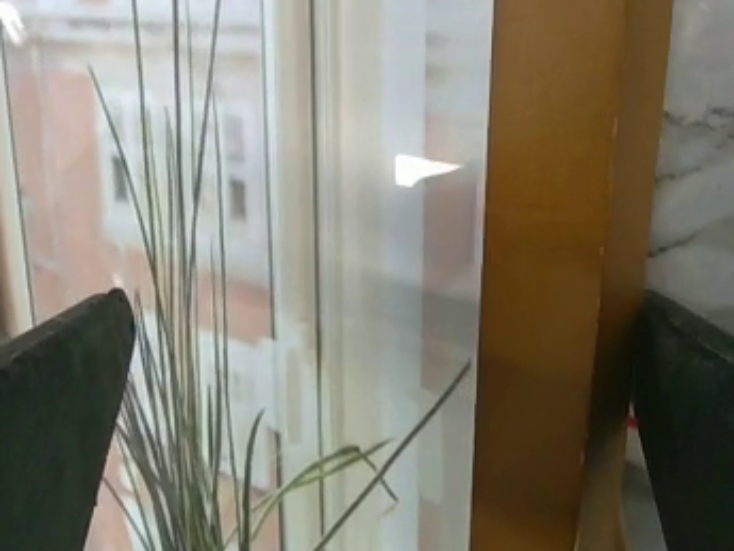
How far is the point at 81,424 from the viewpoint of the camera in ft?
0.435

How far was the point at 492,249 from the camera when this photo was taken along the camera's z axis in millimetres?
135

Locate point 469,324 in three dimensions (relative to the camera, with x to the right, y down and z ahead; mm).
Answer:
(21, 10, 168)

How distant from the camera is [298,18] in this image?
0.171 m

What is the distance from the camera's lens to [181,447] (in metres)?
0.236

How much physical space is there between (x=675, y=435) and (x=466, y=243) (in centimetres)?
5.6

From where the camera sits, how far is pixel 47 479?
0.398ft

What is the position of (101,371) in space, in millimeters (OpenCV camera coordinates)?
(-43, 15, 140)

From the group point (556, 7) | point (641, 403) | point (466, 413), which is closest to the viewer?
point (556, 7)

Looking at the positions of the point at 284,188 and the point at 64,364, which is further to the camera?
the point at 284,188

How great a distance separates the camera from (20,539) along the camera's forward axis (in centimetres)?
11.4

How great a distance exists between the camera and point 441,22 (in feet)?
0.503

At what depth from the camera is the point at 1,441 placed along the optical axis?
0.354 feet

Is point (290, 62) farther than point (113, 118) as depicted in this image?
No

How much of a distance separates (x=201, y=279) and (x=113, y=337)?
66mm

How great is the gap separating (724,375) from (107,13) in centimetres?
16.7

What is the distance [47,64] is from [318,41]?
92mm

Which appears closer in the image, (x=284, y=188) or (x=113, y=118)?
(x=284, y=188)

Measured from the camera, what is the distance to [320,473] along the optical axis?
8.12 inches

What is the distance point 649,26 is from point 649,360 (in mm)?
53

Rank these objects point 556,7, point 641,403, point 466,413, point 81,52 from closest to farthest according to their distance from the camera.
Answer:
point 556,7 → point 641,403 → point 466,413 → point 81,52

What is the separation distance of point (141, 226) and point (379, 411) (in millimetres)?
81

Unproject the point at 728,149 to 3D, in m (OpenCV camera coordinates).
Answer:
(0.072, -0.025, 0.161)
